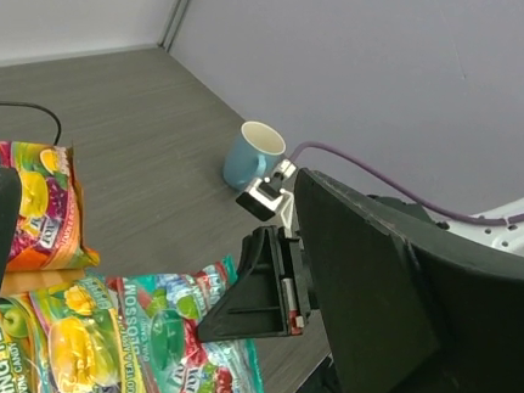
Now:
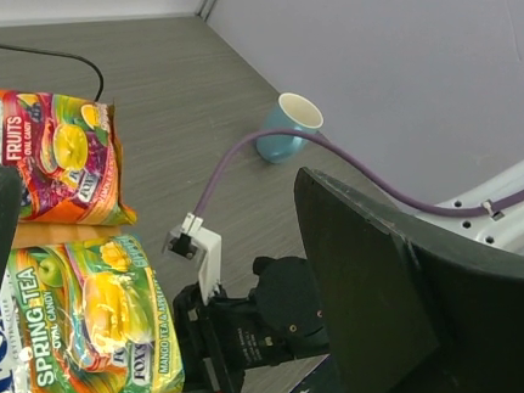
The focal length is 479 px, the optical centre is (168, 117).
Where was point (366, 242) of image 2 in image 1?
on the gripper
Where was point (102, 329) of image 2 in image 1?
[69, 375]
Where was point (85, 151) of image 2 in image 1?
[46, 197]
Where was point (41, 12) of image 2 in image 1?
[2, 56]
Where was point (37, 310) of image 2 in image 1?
[3, 363]
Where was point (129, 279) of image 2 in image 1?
[94, 322]
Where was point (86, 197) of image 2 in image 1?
[49, 243]
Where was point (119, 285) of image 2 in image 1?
[84, 329]
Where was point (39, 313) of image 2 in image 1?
[5, 366]
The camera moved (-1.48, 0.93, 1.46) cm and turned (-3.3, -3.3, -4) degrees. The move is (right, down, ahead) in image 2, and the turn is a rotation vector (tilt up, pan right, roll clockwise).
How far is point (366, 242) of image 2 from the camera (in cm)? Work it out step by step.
Same point in image 1: it moves with the camera, so can't triangulate
Estimated depth ≈ 9.8 cm
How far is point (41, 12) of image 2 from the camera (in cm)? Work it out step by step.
Same point in image 1: (2, 56)
Lens distortion: small
With the camera's turn undone = (2, 56) rotated by (3.3, 3.3, 4) degrees = (36, 19)
Disparity in y = 19 − 12 = 7 px, too small to triangulate
Estimated depth ≈ 88.8 cm
